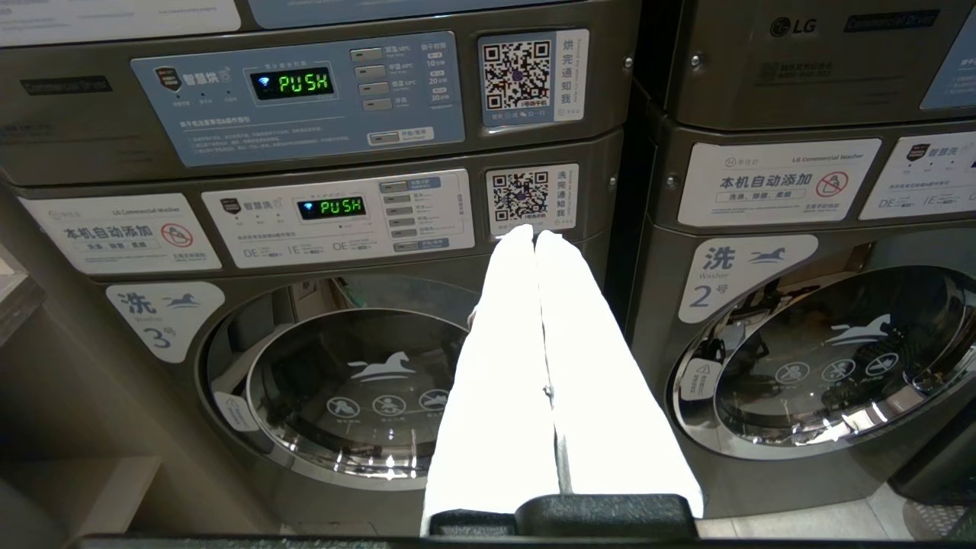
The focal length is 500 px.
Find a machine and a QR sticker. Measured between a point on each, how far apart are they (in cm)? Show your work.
Machine: at (797, 317), depth: about 73.1 cm
QR sticker: at (516, 67), depth: about 46.5 cm
Difference across the image: about 49.9 cm
Depth difference = 73.1 - 46.5 = 26.6 cm
Distance = sqrt(difference across the image^2 + depth difference^2) = sqrt(49.9^2 + 26.6^2) = 56.5 cm
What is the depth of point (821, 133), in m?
0.517
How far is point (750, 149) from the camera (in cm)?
53.0
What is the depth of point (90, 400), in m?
0.792
